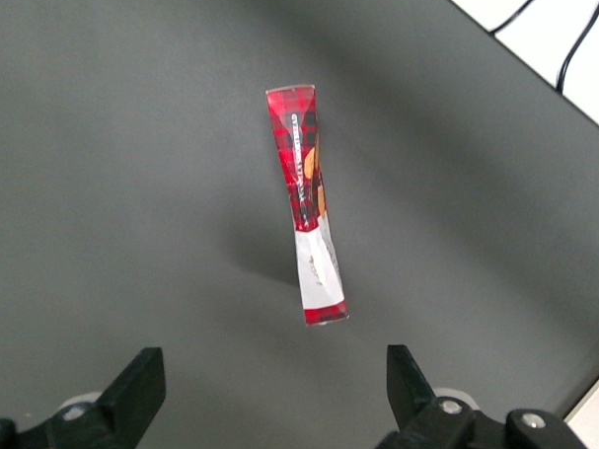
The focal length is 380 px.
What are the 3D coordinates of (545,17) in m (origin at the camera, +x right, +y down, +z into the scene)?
(0.266, -0.224, 0.413)

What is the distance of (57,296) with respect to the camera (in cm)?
44.5

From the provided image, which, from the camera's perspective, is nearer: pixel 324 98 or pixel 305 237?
pixel 305 237

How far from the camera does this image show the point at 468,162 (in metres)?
0.436

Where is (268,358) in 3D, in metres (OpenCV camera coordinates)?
(-0.037, 0.164, 0.467)

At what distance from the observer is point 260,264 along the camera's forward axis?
44.7cm

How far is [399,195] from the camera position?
0.439 meters

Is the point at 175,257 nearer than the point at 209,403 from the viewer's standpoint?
Yes

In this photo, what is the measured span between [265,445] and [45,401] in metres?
0.277

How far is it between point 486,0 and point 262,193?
31.9cm

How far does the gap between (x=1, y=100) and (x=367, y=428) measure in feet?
1.875

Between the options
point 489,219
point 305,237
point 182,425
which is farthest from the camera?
point 182,425

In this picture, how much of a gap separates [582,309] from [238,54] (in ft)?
1.675

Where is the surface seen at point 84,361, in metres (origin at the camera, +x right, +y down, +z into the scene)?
(-0.260, 0.166, 0.459)

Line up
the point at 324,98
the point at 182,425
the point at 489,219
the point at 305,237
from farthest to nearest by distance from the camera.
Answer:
the point at 182,425, the point at 489,219, the point at 324,98, the point at 305,237

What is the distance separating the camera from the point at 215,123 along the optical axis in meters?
0.419

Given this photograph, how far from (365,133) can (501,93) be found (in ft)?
0.521

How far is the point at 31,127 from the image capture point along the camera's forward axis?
41.3 cm

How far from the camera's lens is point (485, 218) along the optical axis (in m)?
0.447

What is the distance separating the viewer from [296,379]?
1.550 ft

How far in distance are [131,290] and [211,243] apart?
111 millimetres

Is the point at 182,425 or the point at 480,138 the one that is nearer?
the point at 480,138

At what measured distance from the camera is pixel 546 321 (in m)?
0.472
